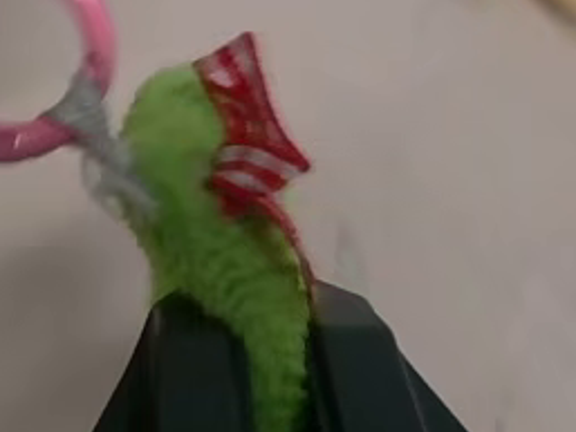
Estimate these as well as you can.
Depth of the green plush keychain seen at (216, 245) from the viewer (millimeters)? 78 millimeters or so.
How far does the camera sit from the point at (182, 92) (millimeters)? It's about 86 millimeters away.
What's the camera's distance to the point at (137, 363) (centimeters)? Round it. The point at (137, 363) sits about 8 centimeters away.
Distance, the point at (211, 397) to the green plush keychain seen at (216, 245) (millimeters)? That's roughly 15 millimeters.
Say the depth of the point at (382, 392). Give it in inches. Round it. I'd say 3 inches.
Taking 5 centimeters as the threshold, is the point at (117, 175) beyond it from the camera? yes
